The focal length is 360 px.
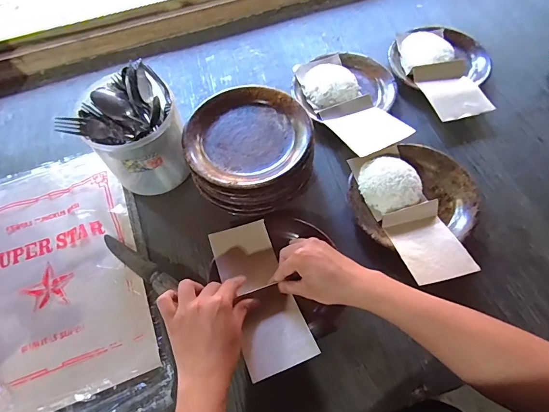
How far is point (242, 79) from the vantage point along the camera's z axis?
0.73 meters

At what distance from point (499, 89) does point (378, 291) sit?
51.2cm

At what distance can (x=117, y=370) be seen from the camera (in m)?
0.47

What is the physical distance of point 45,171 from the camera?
24.74 inches

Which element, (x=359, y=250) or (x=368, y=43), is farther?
(x=368, y=43)

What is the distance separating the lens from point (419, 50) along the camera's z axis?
697mm

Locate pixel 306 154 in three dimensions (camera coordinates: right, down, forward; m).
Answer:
(0.046, -0.074, 0.517)

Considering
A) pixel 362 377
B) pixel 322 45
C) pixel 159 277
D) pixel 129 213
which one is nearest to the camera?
pixel 362 377

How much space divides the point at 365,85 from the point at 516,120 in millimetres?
278

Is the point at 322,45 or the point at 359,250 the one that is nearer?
the point at 359,250

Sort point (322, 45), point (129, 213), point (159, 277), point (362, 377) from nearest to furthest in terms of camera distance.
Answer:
point (362, 377) → point (159, 277) → point (129, 213) → point (322, 45)

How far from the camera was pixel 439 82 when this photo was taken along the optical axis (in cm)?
65.4

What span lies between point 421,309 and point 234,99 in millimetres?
409

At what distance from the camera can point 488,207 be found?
549 millimetres

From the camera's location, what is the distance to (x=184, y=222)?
582mm

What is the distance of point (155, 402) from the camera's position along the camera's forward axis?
0.45m

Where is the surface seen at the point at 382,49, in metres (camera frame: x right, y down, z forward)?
(0.227, -0.328, 0.760)

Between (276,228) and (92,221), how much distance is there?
0.967 feet

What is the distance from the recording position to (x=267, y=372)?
43.2 cm

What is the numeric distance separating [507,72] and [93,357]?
0.85 meters

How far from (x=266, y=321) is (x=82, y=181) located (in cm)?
39.2

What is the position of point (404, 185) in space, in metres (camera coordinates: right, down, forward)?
(0.193, -0.031, 0.532)

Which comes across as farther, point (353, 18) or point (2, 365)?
point (353, 18)
